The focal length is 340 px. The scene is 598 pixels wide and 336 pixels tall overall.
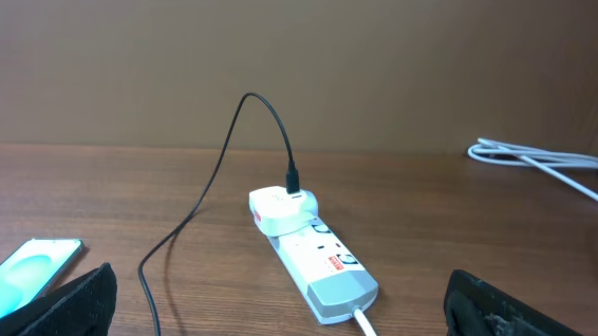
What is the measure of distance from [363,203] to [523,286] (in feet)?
0.660

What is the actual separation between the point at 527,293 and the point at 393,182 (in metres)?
0.234

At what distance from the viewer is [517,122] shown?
0.619m

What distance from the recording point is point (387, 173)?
0.573 metres

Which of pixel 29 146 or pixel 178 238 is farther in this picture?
pixel 29 146

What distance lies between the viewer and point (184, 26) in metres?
0.548

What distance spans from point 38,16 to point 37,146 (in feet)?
0.796

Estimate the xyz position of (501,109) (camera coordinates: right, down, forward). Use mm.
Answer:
(351, -102, 609)

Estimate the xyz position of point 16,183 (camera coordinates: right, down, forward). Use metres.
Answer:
(-0.438, 0.024, 0.504)

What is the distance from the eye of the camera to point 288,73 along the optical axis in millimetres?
582

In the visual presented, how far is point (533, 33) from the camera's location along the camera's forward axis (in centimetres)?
55.0

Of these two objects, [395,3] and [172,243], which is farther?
[395,3]

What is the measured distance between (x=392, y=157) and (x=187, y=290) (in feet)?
1.410

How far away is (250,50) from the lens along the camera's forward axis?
1.853 ft

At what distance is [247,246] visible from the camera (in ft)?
1.301

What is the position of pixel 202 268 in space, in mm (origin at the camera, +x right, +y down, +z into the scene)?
(-103, 107, 360)

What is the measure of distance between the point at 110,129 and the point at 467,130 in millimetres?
661

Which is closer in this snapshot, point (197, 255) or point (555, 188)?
point (197, 255)

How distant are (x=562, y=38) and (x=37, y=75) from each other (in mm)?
887

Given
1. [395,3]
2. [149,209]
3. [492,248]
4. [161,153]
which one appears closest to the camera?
[492,248]

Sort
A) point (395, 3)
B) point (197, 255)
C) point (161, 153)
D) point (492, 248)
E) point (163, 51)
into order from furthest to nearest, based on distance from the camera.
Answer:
point (161, 153), point (163, 51), point (395, 3), point (492, 248), point (197, 255)

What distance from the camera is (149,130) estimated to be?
63.2 centimetres

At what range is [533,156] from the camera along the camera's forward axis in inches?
24.11
